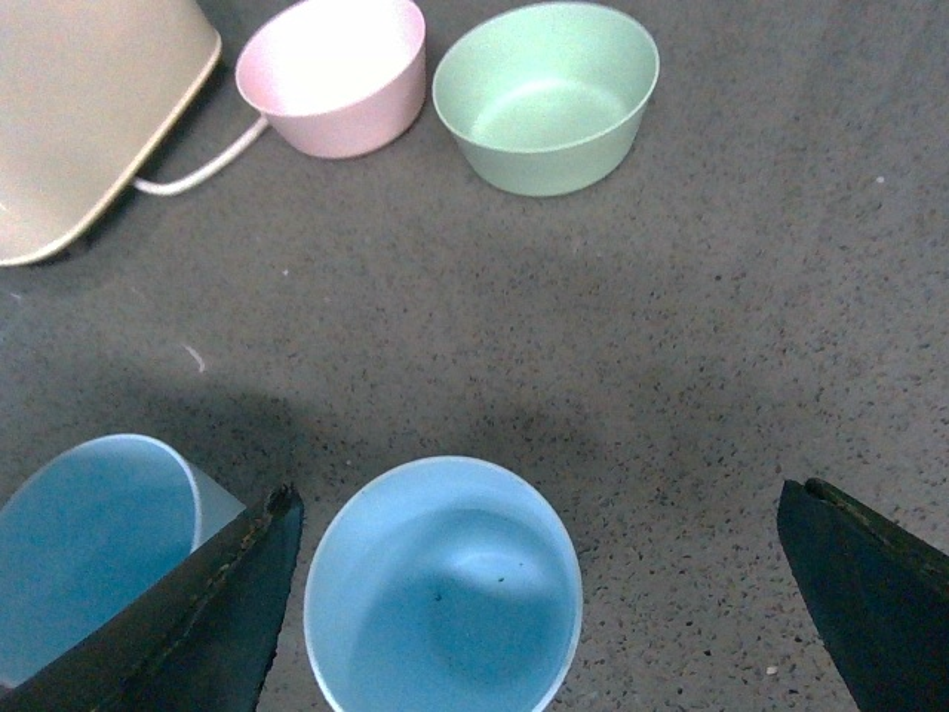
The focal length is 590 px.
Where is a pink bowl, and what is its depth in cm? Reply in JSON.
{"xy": [331, 70], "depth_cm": 39.2}
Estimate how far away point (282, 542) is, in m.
0.093
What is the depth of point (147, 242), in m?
0.359
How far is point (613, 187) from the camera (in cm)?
31.8
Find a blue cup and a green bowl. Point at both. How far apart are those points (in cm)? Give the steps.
Blue cup: at (442, 604), depth: about 22.9 cm
Green bowl: at (541, 92), depth: about 35.6 cm
Difference across the image: about 26.3 cm
Depth difference = 35.6 - 22.9 = 12.7 cm
Total distance = sqrt(difference across the image^2 + depth difference^2) = sqrt(26.3^2 + 12.7^2) = 29.2 cm
